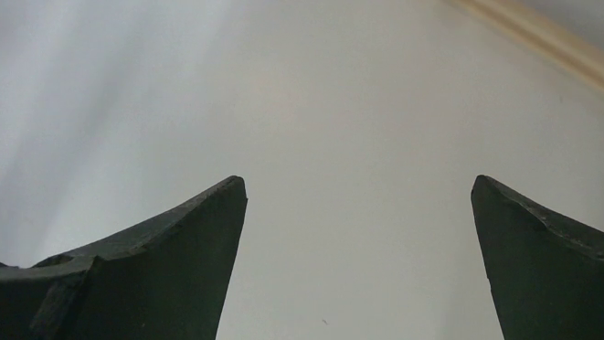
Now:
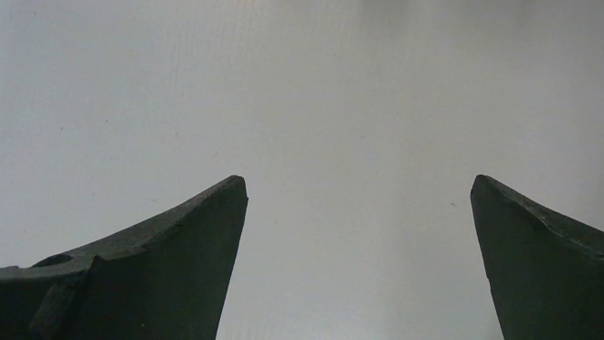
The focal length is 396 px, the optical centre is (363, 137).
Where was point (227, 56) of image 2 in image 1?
[351, 189]
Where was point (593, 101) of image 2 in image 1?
hidden
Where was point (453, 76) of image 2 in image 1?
hidden
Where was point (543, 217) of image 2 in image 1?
on the gripper
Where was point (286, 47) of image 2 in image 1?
[389, 188]
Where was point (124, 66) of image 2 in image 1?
[279, 186]
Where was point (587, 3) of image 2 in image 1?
[567, 185]
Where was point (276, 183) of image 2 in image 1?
[374, 274]
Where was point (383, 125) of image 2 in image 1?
[447, 243]
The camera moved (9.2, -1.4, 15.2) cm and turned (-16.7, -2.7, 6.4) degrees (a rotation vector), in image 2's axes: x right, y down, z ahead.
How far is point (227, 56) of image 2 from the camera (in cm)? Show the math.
In image 1: (351, 189)
Lens distortion: small
Corrected for the turn = (351, 189) rotated by (16.7, 2.7, -6.4) degrees = (369, 73)
Parallax in x = 369 - 227 = 142 px
Pixels from centre = 369 - 363 = 6 px
Depth = (focal length · move right - pixels from centre · move ahead) / parallax = (396 · 9.2 - 6 · 15.2) / 142 = (3643.2 - 91.2) / 142 = 3552 / 142 = 25.0 cm
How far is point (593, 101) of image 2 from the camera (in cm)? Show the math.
In image 1: hidden, so can't triangulate
Estimated depth ≈ 21.2 cm
